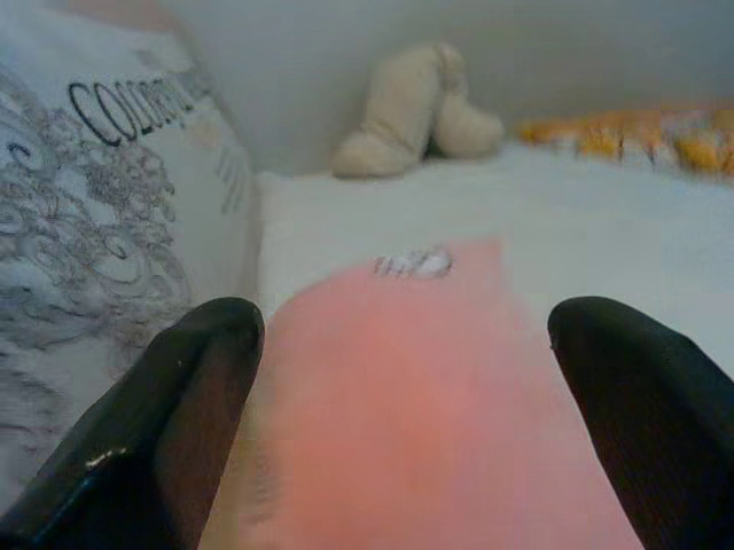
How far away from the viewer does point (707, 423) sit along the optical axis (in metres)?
0.060

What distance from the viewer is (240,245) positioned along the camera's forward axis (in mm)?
700

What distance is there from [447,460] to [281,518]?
95mm

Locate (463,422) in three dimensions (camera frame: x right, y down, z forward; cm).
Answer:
(5.4, 8.6, 27.4)

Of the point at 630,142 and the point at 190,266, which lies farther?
the point at 630,142

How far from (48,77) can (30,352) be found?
272mm

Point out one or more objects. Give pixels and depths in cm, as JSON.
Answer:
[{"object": "pillow", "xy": [424, 390], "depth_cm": 29.9}]

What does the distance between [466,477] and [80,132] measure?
0.391 m

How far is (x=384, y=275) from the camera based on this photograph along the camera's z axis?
0.434m

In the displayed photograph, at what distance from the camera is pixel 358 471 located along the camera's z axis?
0.256 meters

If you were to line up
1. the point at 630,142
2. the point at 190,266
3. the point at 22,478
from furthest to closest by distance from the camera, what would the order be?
the point at 630,142 → the point at 190,266 → the point at 22,478

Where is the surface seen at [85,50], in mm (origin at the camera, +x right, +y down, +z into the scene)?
(-295, -233, 483)

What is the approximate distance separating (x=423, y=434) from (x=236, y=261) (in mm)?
434

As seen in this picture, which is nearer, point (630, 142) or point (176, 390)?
point (176, 390)

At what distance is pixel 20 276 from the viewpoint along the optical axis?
0.244 metres

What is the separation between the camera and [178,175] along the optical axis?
1.797 feet

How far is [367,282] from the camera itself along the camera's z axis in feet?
1.408

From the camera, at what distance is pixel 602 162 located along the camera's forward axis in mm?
1083
